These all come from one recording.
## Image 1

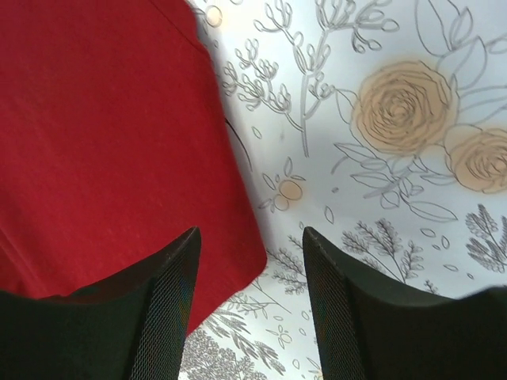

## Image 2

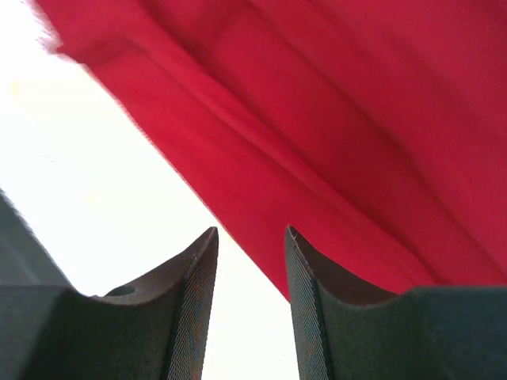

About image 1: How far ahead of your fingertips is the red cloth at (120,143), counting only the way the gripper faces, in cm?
7.5 cm.
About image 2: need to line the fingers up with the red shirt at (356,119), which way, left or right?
Right.
